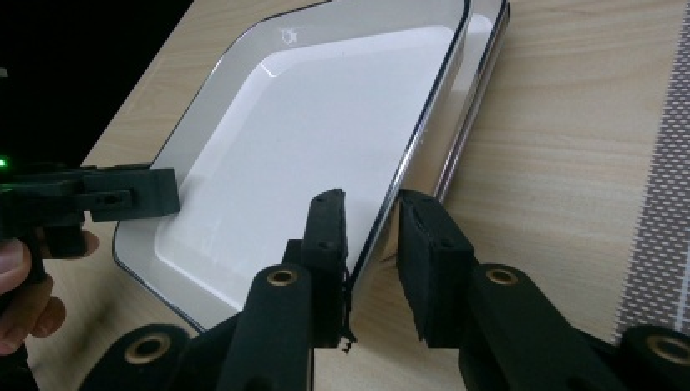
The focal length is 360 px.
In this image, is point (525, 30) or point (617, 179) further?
point (525, 30)

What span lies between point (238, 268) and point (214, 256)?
1.6cm

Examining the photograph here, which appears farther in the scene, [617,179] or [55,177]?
[55,177]

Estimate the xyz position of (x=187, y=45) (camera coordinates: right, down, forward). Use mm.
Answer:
(-177, -169, 404)

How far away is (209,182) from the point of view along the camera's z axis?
19.9 centimetres

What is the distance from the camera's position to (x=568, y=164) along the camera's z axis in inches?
5.28

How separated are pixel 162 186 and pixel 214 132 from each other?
5.1cm

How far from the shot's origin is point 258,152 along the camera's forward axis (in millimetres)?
196

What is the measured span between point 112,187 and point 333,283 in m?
0.148

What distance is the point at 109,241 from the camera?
0.289 metres

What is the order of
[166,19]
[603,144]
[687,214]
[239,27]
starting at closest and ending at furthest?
[687,214] < [603,144] < [239,27] < [166,19]

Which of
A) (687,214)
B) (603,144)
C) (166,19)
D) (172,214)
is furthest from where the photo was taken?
(166,19)

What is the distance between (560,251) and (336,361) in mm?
92

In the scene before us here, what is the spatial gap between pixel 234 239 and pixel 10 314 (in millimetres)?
124

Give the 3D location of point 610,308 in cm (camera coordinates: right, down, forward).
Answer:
(7.9, 3.4, 10.8)

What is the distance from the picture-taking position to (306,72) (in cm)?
21.1

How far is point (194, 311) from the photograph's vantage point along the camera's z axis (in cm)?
15.8

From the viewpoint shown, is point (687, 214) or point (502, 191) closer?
point (687, 214)

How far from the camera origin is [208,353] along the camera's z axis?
0.196ft

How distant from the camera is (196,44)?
1.292 feet

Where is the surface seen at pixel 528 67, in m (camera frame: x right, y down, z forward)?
(0.082, -0.057, 0.162)

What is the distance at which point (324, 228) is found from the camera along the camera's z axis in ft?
0.270
